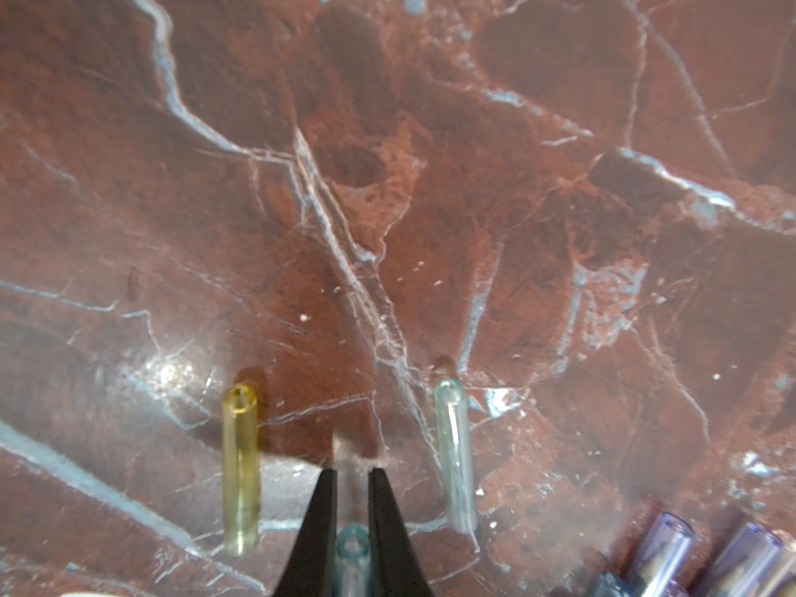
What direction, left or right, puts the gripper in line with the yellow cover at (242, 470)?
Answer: I'd say left.
